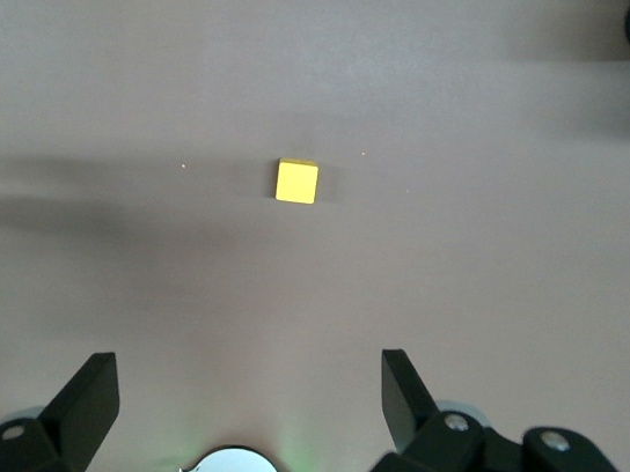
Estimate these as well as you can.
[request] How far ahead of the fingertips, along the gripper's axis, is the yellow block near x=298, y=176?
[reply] approx. 0.407 m
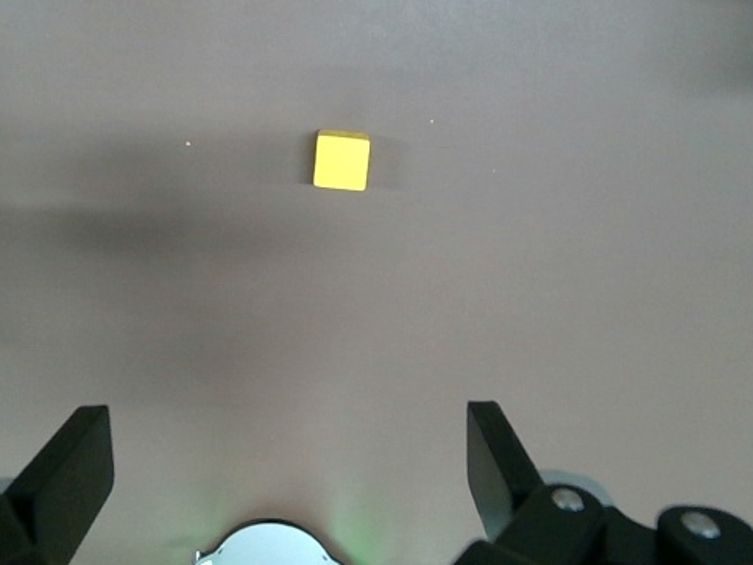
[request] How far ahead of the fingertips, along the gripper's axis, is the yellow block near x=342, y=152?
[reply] approx. 0.402 m
